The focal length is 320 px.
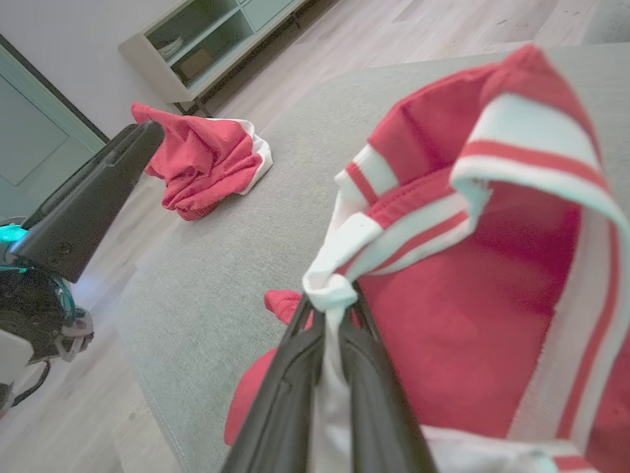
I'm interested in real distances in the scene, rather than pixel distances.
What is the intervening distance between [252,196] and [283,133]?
12.6cm

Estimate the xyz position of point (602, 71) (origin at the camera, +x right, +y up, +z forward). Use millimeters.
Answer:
(219, 126, 239)

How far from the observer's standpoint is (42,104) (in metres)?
1.802

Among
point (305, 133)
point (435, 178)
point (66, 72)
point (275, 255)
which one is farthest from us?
point (66, 72)

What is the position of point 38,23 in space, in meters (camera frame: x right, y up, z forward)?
(-1.328, 1.021, 1.609)

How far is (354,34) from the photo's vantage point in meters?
1.728

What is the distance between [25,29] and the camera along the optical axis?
1.583 metres

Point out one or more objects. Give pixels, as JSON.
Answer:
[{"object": "red cloth", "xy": [485, 315]}]

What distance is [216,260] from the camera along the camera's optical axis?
1.094ft

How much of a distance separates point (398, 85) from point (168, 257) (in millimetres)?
341

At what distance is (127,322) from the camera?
1.233ft

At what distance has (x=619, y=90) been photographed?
21.6 cm

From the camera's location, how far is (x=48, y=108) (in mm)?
1815

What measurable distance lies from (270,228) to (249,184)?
0.090 meters

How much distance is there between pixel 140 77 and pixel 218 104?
450 mm

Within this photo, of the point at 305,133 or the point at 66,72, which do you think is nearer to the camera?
the point at 305,133

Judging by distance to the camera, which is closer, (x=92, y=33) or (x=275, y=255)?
(x=275, y=255)

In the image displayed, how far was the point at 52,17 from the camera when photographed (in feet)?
5.359
